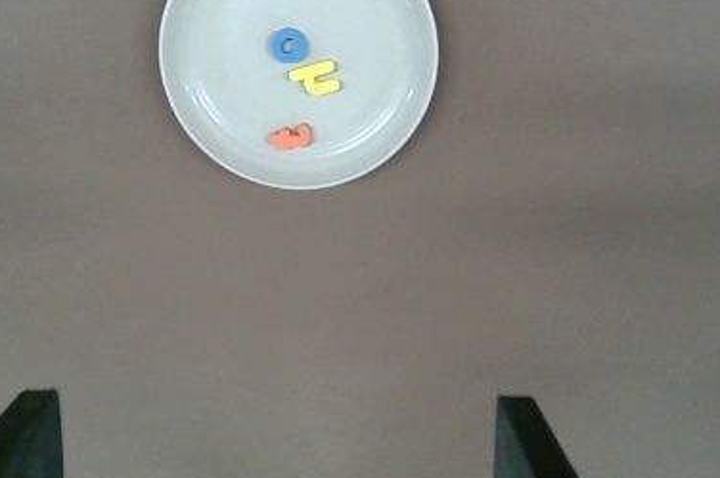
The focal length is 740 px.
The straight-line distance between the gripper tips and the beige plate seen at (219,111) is 414mm.
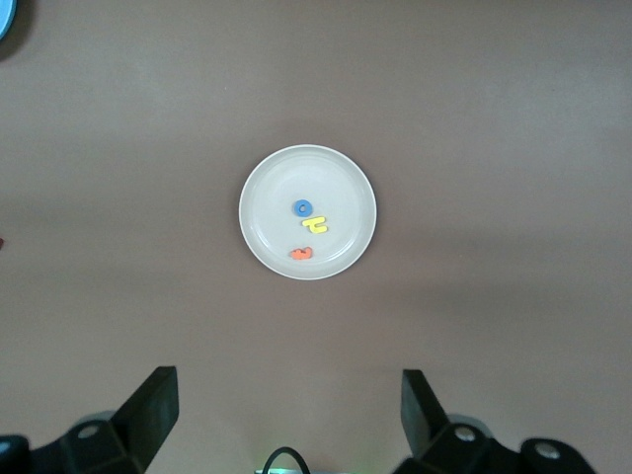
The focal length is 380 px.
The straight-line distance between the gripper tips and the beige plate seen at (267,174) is 425mm.
